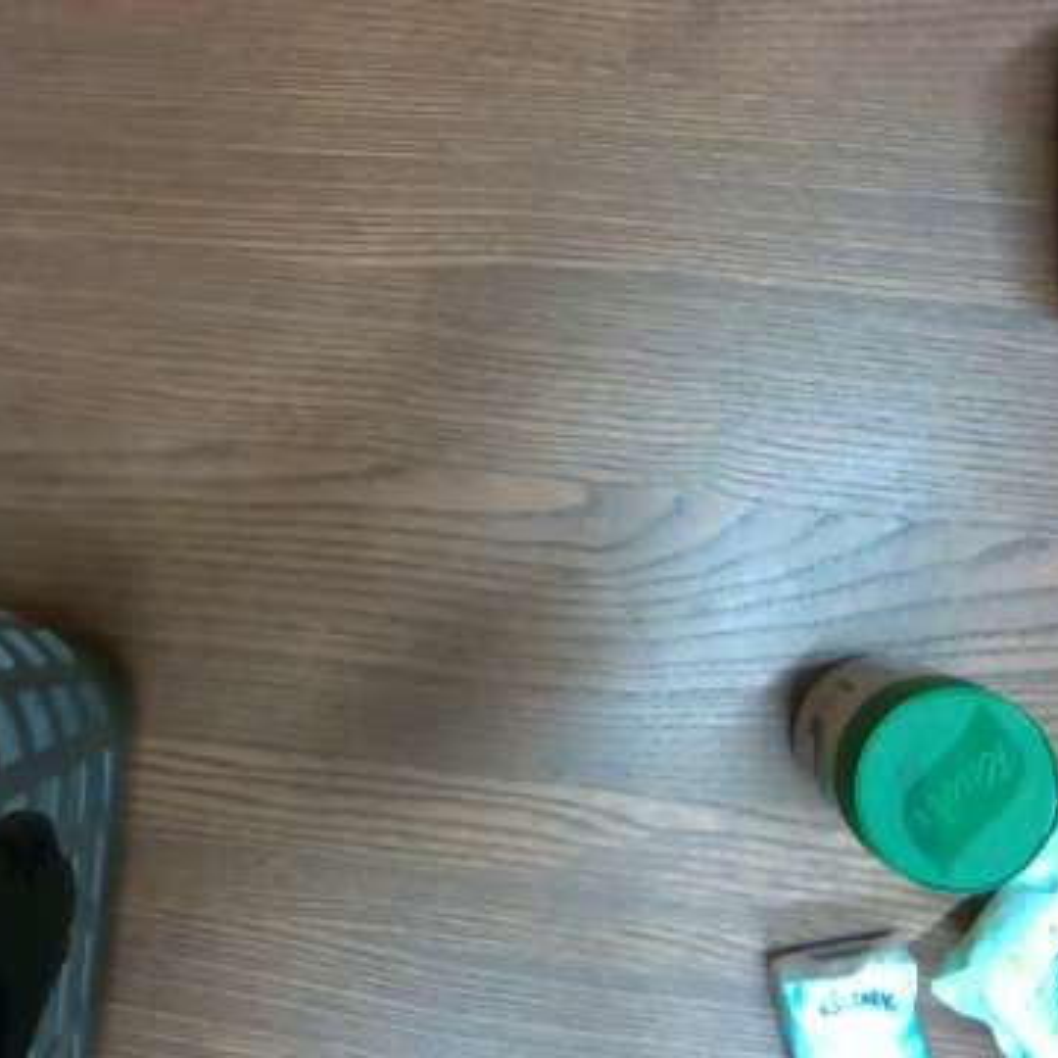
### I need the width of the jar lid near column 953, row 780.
roughly 2.5 inches

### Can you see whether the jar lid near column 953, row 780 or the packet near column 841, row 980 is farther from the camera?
the packet

